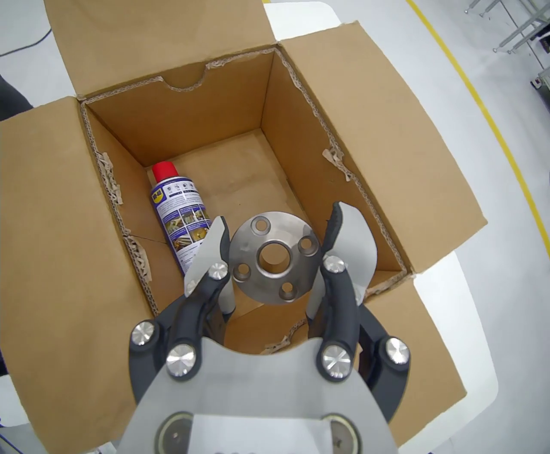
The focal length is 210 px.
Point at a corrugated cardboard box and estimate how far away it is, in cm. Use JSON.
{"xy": [300, 125], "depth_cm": 26.4}
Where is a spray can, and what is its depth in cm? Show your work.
Position in the image: (178, 203)
Endpoints: (161, 222), (203, 204)
Apparent span = √((203 − 161)² + (222 − 204)²) = 46 px
Actual span ≈ 6.0 cm
Depth = focal length × actual span ÷ apparent span = 210 × 6.0 ÷ 46 = 27.4 cm
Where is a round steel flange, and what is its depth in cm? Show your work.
Position in the image: (279, 283)
Endpoints: (272, 303), (277, 211)
Apparent span = √((277 − 272)² + (303 − 211)²) = 92 px
Actual span ≈ 5.2 cm
Depth = focal length × actual span ÷ apparent span = 210 × 5.2 ÷ 92 = 11.9 cm
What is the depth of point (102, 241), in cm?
16.9
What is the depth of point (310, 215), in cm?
35.1
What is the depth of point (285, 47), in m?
0.237
